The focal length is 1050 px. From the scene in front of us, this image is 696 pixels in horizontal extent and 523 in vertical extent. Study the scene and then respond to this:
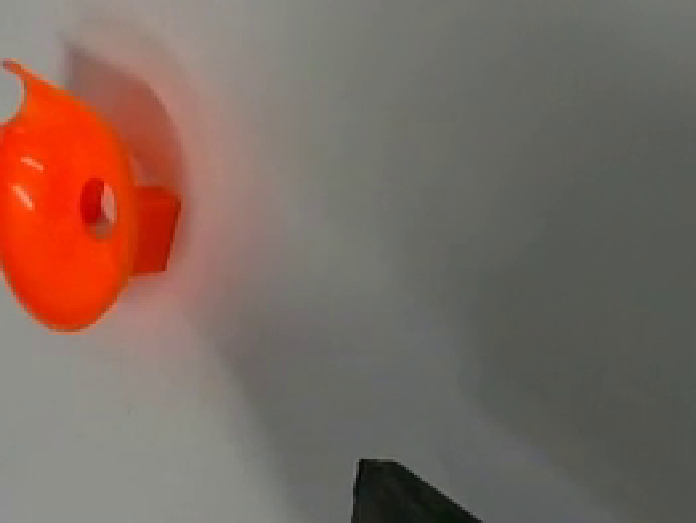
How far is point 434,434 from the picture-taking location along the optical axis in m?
0.170

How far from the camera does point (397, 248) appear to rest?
17.1 cm

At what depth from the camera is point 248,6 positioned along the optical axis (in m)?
0.185

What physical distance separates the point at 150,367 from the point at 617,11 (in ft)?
0.382

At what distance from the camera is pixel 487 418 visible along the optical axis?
0.535ft

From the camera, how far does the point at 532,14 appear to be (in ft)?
0.498

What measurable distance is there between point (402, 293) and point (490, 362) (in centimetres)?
1.8

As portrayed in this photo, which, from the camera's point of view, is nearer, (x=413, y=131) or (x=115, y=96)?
(x=413, y=131)

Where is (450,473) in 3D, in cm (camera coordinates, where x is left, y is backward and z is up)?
(-1.6, -16.9, -3.4)

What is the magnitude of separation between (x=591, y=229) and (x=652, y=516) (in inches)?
1.57

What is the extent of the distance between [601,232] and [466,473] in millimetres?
44

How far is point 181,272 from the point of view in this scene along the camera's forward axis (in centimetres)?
20.5

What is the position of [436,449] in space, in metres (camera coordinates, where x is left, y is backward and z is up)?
(-0.014, -0.170, -0.030)

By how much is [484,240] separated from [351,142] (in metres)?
0.029

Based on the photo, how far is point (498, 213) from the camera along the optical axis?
15.9 cm

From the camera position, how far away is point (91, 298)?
197mm

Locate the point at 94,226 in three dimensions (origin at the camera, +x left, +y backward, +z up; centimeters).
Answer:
(5.1, -20.5, 0.7)

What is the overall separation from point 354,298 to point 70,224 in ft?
0.202

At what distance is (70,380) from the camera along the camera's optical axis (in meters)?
0.234
